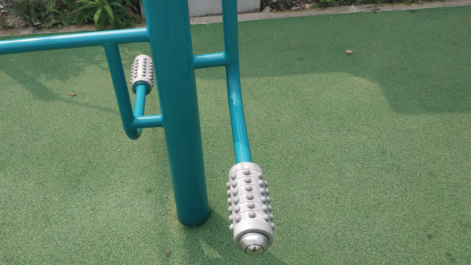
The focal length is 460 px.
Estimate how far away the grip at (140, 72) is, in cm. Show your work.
Endpoints: (146, 55), (146, 95)
Actual size ≈ 16.3 cm
Size in the image = 95 - 55 = 40 px
Depth = focal length * actual size / size in the image = 460 * 16.3 / 40 = 187.4 cm
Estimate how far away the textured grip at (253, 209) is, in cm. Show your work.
Endpoints: (246, 161), (254, 256)
Actual size ≈ 20.7 cm
Size in the image = sqrt((254 - 246)^2 + (256 - 161)^2) = 95 px
Depth = focal length * actual size / size in the image = 460 * 20.7 / 95 = 100.2 cm
